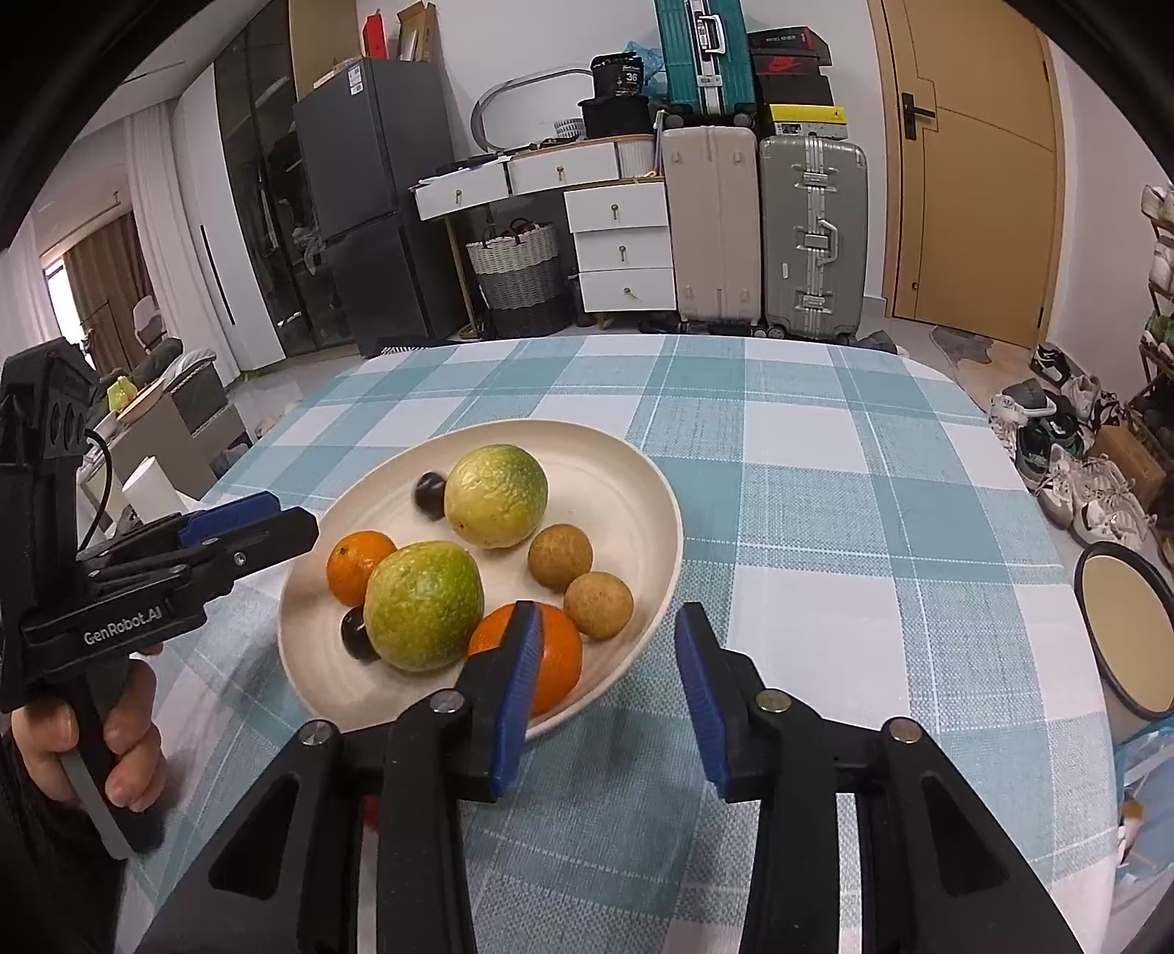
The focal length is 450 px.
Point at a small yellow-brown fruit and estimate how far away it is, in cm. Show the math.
Position in the image: (596, 601)
Opposite edges: (575, 579), (623, 627)
Size in pixels = sqrt((623 - 575)**2 + (627 - 579)**2) = 68 px
Physical size ~ 2.7 cm
Distance from the camera = focal length * physical size / size in pixels = 450 * 2.7 / 68 = 17.9 cm
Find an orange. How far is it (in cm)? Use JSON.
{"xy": [356, 555], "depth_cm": 19.6}
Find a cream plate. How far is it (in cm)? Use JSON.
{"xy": [605, 488], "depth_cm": 25.1}
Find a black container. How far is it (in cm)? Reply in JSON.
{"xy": [609, 120], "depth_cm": 119.6}
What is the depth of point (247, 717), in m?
0.167
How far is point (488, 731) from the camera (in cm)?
7.2
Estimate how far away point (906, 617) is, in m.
0.172
